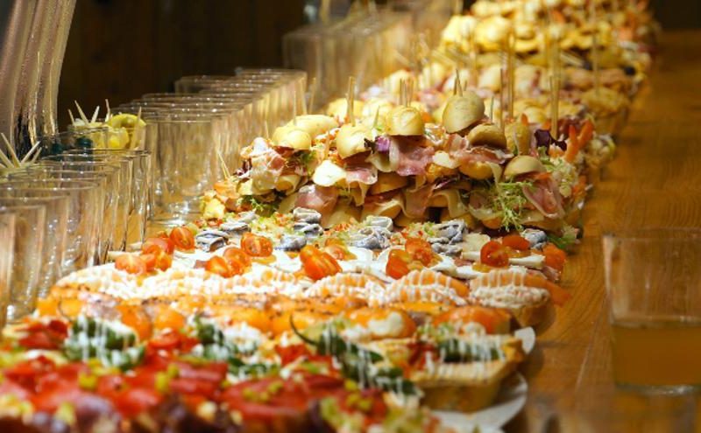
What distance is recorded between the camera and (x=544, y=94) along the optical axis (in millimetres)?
5625

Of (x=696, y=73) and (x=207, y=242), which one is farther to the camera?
(x=696, y=73)

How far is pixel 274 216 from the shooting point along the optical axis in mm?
3600

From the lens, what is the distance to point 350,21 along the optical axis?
6434mm

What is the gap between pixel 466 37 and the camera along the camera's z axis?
6.57 meters

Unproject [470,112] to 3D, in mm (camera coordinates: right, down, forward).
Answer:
(302, -262, 3695)

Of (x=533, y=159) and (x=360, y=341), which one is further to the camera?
(x=533, y=159)

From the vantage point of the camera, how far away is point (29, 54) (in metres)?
3.51

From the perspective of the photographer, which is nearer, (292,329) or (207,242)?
(292,329)

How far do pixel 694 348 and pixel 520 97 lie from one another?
128 inches

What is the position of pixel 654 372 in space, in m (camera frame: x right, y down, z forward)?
(0.50, 0.26, 2.43)

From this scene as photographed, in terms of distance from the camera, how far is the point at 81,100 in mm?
7309

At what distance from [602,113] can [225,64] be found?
425 centimetres

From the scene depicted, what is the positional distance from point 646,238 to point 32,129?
1696 mm

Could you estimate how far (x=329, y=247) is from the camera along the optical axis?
3.26 metres

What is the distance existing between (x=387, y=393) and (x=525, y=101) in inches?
122

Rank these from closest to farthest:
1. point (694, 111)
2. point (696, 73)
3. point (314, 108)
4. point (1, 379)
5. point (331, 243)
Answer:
point (1, 379)
point (331, 243)
point (314, 108)
point (694, 111)
point (696, 73)

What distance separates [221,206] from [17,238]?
3.63 feet

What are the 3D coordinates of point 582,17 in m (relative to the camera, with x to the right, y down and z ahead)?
(1.14, -0.99, 7.27)

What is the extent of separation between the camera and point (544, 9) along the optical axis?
7254mm

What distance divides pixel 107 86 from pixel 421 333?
5.48 meters

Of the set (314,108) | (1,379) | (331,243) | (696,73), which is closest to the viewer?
(1,379)

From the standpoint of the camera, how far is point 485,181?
3627mm
